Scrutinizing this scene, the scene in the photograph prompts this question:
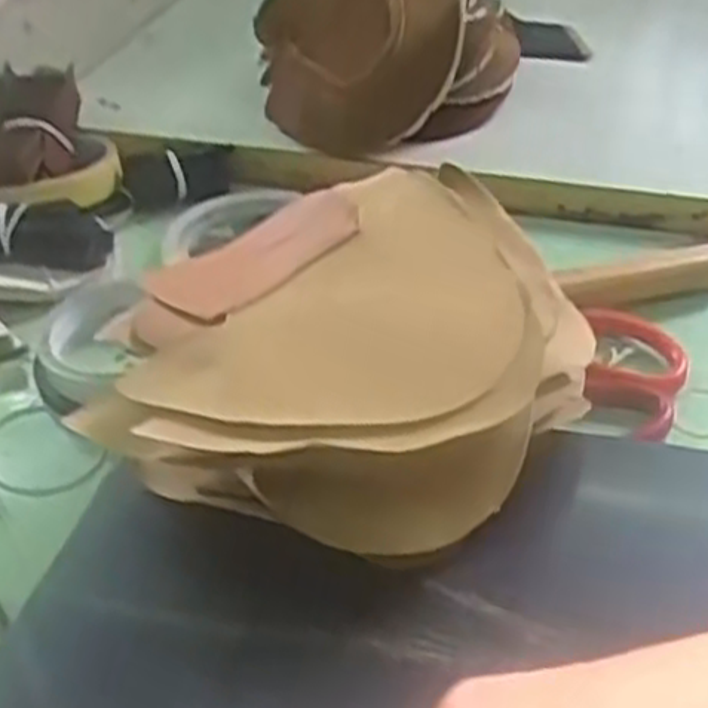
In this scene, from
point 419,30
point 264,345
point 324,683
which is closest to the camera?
point 324,683

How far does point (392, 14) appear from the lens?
0.587 m

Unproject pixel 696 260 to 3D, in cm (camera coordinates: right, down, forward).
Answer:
(18.0, -4.9, 54.7)

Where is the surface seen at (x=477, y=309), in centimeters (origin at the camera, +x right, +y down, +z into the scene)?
(5.0, -1.8, 42.5)

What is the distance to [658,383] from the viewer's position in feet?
1.589

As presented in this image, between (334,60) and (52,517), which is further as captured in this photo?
(334,60)

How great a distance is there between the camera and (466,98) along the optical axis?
644 mm

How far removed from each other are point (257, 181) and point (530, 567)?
341mm

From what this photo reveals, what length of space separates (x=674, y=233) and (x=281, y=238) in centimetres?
25.0

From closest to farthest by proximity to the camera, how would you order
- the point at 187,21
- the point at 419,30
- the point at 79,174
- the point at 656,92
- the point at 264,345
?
the point at 264,345
the point at 419,30
the point at 79,174
the point at 656,92
the point at 187,21

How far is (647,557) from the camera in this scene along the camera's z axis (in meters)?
0.399

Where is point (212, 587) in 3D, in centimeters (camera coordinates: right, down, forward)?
(-5.2, 8.6, 38.6)

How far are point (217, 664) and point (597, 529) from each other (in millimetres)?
156

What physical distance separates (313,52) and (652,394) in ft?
0.947

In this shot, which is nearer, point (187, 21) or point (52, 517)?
point (52, 517)

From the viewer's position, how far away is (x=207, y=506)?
0.407 meters

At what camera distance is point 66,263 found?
58.7cm

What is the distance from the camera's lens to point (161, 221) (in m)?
0.627

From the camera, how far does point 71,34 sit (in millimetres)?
698

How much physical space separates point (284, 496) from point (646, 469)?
0.498 ft

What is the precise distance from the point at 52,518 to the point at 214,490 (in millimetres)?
82

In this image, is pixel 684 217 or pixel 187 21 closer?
pixel 684 217

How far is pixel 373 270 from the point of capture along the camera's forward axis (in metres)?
0.437
